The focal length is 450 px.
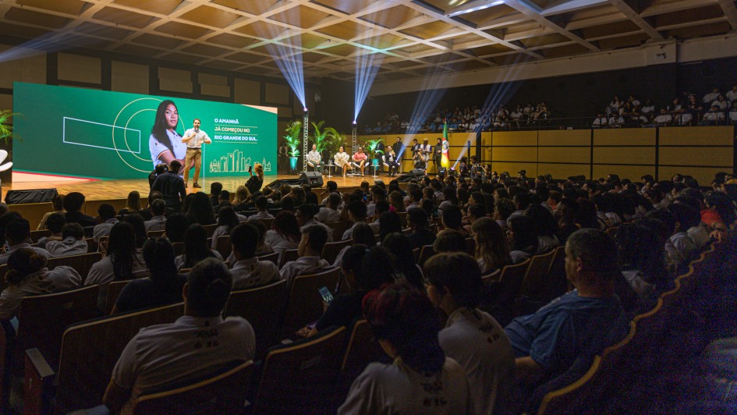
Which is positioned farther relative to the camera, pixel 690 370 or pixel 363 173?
pixel 363 173

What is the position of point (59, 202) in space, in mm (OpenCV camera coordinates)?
(-3374, -55, 4867)

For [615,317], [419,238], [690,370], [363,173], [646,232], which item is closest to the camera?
[615,317]

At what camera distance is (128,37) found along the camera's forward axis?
504 inches

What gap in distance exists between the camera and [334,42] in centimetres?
1344

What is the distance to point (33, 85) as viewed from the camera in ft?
36.9

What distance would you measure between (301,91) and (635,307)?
733 inches

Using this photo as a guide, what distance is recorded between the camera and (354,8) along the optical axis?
10625 millimetres

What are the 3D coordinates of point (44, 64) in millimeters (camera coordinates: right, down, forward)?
(-9626, -4256, 13250)

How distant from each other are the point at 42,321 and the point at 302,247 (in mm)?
1353

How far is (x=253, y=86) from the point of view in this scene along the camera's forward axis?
18.2 metres

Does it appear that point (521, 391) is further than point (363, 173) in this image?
No

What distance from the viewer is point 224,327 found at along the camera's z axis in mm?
1537

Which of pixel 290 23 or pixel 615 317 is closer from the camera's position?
pixel 615 317

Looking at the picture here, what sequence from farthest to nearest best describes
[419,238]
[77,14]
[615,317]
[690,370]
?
[77,14], [419,238], [690,370], [615,317]

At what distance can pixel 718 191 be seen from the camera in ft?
20.8

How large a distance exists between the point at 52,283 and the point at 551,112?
16.9 m

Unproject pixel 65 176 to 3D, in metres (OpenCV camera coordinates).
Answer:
(-8.15, -0.83, 12.00)

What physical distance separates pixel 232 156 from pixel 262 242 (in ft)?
41.4

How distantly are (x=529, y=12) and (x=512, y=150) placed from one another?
5.82 meters

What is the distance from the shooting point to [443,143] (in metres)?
15.9

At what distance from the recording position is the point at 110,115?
12727mm

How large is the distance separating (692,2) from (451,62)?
7.59 m
